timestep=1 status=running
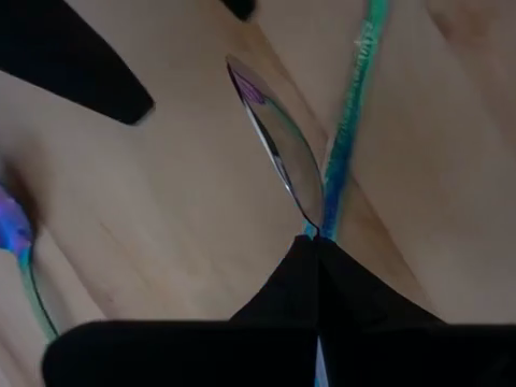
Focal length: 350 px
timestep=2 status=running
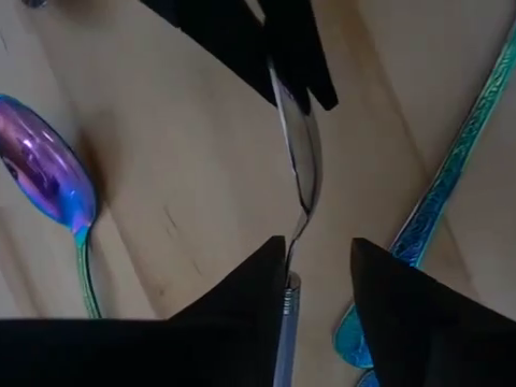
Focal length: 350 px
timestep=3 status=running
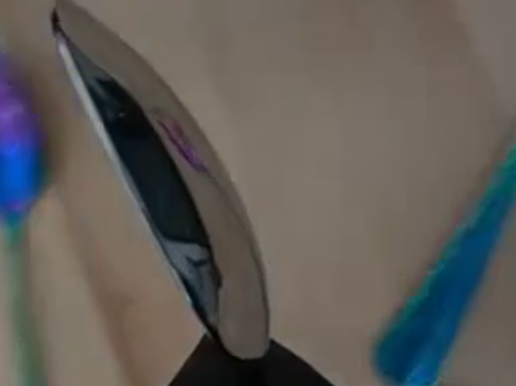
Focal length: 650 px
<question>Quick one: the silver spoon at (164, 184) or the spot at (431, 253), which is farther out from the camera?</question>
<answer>the spot at (431, 253)</answer>
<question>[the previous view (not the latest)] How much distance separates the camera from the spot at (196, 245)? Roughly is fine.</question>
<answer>159 mm</answer>
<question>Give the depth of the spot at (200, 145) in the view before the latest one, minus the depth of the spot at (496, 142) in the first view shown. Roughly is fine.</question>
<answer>45 mm</answer>
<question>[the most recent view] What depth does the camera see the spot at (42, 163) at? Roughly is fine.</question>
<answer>220 mm</answer>
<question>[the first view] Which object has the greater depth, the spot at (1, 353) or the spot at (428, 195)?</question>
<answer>the spot at (1, 353)</answer>
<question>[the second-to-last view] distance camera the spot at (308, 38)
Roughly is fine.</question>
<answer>80 mm</answer>
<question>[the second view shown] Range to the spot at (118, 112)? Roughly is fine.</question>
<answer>166 mm</answer>
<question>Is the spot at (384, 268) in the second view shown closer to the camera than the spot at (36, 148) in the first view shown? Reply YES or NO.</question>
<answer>YES</answer>
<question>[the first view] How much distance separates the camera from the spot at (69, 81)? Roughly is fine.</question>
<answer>74 mm</answer>
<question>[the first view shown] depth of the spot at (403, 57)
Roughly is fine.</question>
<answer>112 mm</answer>
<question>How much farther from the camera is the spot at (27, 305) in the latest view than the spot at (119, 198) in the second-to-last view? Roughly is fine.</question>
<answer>50 mm</answer>
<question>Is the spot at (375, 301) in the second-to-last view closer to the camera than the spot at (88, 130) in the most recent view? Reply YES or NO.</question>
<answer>YES</answer>
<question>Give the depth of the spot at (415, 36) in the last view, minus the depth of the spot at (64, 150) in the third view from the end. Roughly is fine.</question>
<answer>39 mm</answer>
